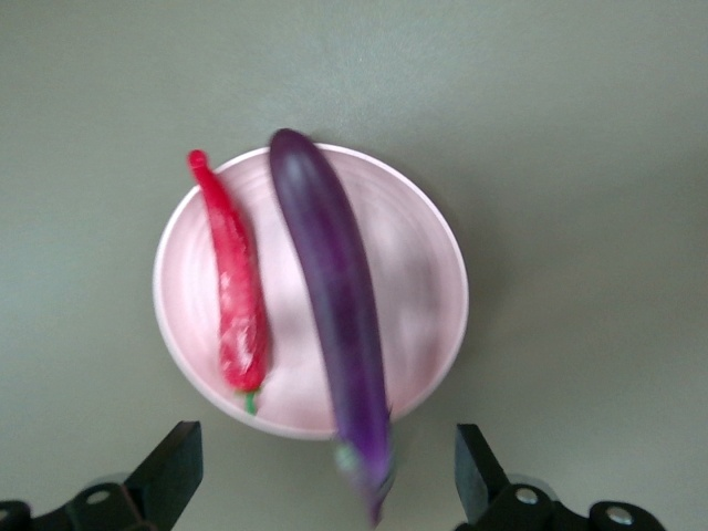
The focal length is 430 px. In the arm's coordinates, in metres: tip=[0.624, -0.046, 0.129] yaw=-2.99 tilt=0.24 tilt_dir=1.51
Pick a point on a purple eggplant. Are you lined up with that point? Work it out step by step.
Purple eggplant: at (315, 207)
Going straight down, the gripper lands at: (344, 346)
Error right in the picture ≈ -0.012 m
Error up in the picture ≈ 0.074 m
Picture right, in the arm's axes = (cos(yaw), sin(yaw)) = (cos(-2.99), sin(-2.99)) = (-0.989, -0.151)
Picture up, in the arm's axes = (-sin(yaw), cos(yaw)) = (0.151, -0.989)
Move = error right × picture right + error up × picture up = -0.012 × (-0.989, -0.151) + 0.074 × (0.151, -0.989) = (0.023, -0.071) m
Goal = tip + move = (0.624, -0.046) + (0.023, -0.071) = (0.647, -0.117) m
Distance to move = √(0.023² + (-0.071)²) = 0.075 m
Lined up (within 0.02 m)? 0.075 ≥ 0.02, so no
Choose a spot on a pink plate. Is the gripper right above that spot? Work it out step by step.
Pink plate: at (414, 254)
Going straight down, the gripper lands at: (344, 346)
Error right in the picture ≈ 0.040 m
Error up in the picture ≈ 0.033 m
Picture right, in the arm's axes = (cos(yaw), sin(yaw)) = (cos(-2.99), sin(-2.99)) = (-0.989, -0.151)
Picture up, in the arm's axes = (-sin(yaw), cos(yaw)) = (0.151, -0.989)
Move = error right × picture right + error up × picture up = 0.040 × (-0.989, -0.151) + 0.033 × (0.151, -0.989) = (-0.035, -0.039) m
Goal = tip + move = (0.624, -0.046) + (-0.035, -0.039) = (0.589, -0.085) m
Distance to move = √((-0.035)² + (-0.039)²) = 0.052 m
Lined up (within 0.02 m)? 0.052 ≥ 0.02, so no
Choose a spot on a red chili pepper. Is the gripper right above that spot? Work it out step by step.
Red chili pepper: at (245, 342)
Going straight down, the gripper lands at: (344, 346)
Error right in the picture ≈ -0.068 m
Error up in the picture ≈ -0.019 m
Picture right, in the arm's axes = (cos(yaw), sin(yaw)) = (cos(-2.99), sin(-2.99)) = (-0.989, -0.151)
Picture up, in the arm's axes = (-sin(yaw), cos(yaw)) = (0.151, -0.989)
Move = error right × picture right + error up × picture up = -0.068 × (-0.989, -0.151) + (-0.019) × (0.151, -0.989) = (0.064, 0.029) m
Goal = tip + move = (0.624, -0.046) + (0.064, 0.029) = (0.688, -0.017) m
Distance to move = √(0.064² + 0.029²) = 0.070 m
Lined up (within 0.02 m)? 0.070 ≥ 0.02, so no
